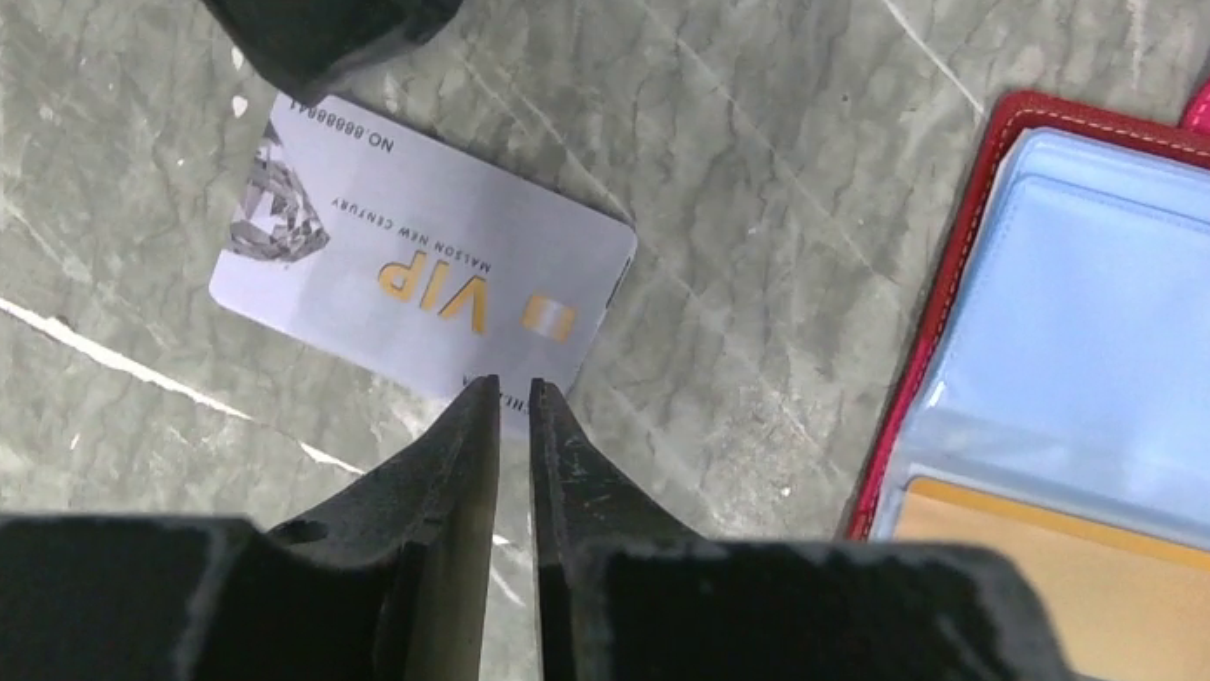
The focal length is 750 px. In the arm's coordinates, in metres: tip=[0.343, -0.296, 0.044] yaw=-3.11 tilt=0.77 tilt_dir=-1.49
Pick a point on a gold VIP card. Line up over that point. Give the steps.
Gold VIP card: pixel (420, 263)
Spot straight below the gripper: (524, 370)
Offset right in the image: about -0.024 m
Offset up in the image: about 0.025 m
Image right, in the arm's axes = (cos(yaw), sin(yaw)) = (cos(-3.11), sin(-3.11)) = (-1.000, -0.032)
Image up, in the arm's axes = (-sin(yaw), cos(yaw)) = (0.032, -1.000)
Move = offset right * image right + offset up * image up = -0.024 * (-1.000, -0.032) + 0.025 * (0.032, -1.000) = (0.025, -0.024) m
New position = tip + move = (0.343, -0.296) + (0.025, -0.024) = (0.368, -0.320) m
Length of the move = sqrt(0.025^2 + (-0.024)^2) = 0.035 m
Lined up to begin with (within 0.02 m)? 0.035 >= 0.02, so no
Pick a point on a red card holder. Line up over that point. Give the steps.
Red card holder: pixel (1031, 110)
Spot straight below the gripper: (524, 370)
Offset right in the image: about 0.110 m
Offset up in the image: about 0.059 m
Image right, in the arm's axes = (cos(yaw), sin(yaw)) = (cos(-3.11), sin(-3.11)) = (-1.000, -0.032)
Image up, in the arm's axes = (-sin(yaw), cos(yaw)) = (0.032, -1.000)
Move = offset right * image right + offset up * image up = 0.110 * (-1.000, -0.032) + 0.059 * (0.032, -1.000) = (-0.108, -0.063) m
New position = tip + move = (0.343, -0.296) + (-0.108, -0.063) = (0.235, -0.359) m
Length of the move = sqrt((-0.108)^2 + (-0.063)^2) = 0.125 m
Lined up to begin with (within 0.02 m)? 0.125 >= 0.02, so no
